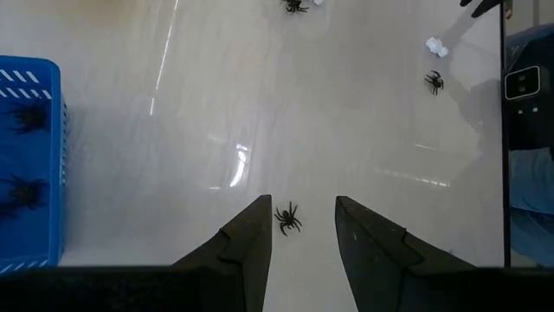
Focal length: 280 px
Turning the photo upside down by flipping it top to bottom, on which side would the black spider at [31, 115] appear, left or right? Left
Would the black spider at [31, 115] be cut away before the middle if you cropped the photo bit by bit from its right side? No
